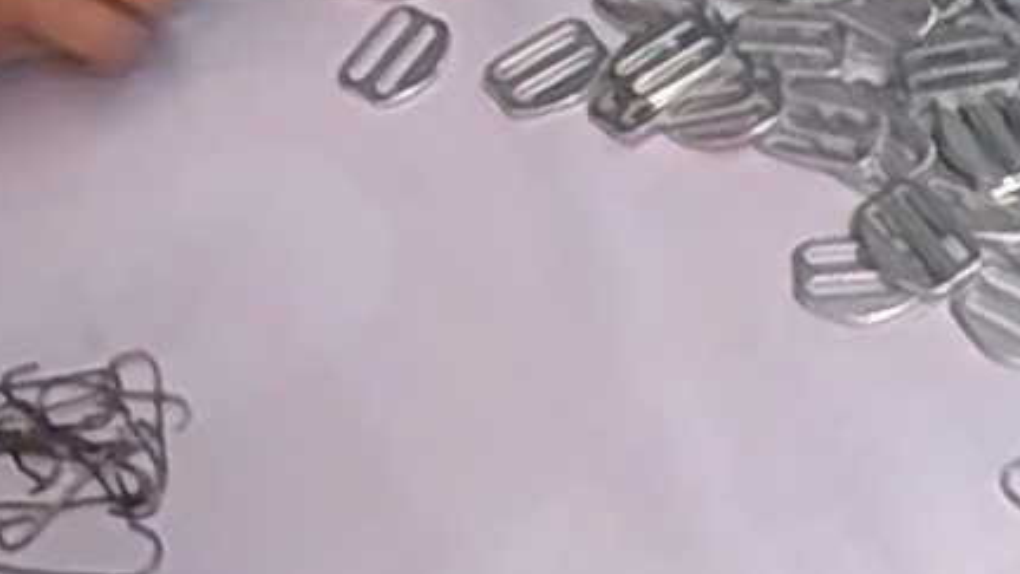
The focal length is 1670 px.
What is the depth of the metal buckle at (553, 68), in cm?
45.2
